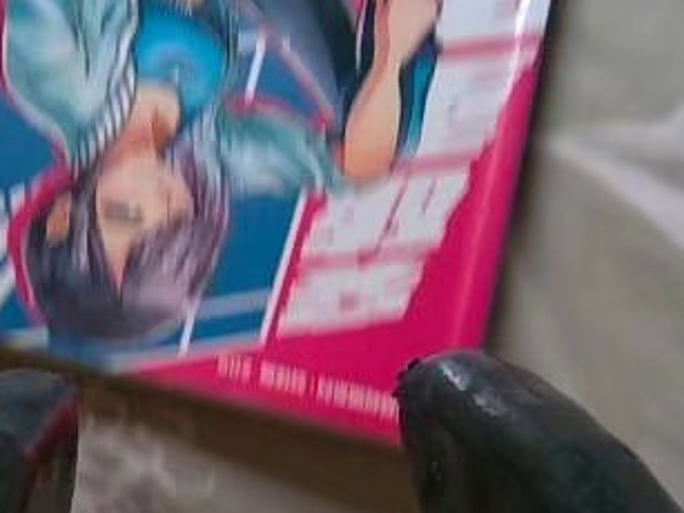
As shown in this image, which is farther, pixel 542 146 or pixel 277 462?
pixel 542 146

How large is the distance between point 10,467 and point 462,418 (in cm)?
4.3

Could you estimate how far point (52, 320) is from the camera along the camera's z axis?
213 mm

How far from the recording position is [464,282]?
0.225m

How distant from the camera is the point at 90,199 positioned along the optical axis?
0.223 metres

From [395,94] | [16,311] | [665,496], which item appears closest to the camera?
[665,496]

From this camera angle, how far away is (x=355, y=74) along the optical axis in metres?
0.240

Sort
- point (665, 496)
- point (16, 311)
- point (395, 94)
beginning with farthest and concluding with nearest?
point (395, 94) → point (16, 311) → point (665, 496)

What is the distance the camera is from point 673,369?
235 mm

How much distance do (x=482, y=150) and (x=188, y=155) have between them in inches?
2.94

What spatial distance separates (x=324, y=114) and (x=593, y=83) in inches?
3.02

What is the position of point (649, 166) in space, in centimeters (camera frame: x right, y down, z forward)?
(7.9, -2.3, 25.1)

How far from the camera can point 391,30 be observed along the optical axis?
24.5 cm

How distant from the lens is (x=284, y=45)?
24.0 centimetres

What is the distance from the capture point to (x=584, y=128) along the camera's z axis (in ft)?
0.834

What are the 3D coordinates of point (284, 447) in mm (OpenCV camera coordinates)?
(-15, 49, 223)

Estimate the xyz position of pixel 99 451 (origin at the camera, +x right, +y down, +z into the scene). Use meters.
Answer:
(-0.063, 0.050, 0.219)

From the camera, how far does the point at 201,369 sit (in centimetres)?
21.4

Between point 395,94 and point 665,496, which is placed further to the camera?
point 395,94

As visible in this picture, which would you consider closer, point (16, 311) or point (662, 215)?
point (16, 311)

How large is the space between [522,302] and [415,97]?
0.060 meters

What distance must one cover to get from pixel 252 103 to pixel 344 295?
56 mm
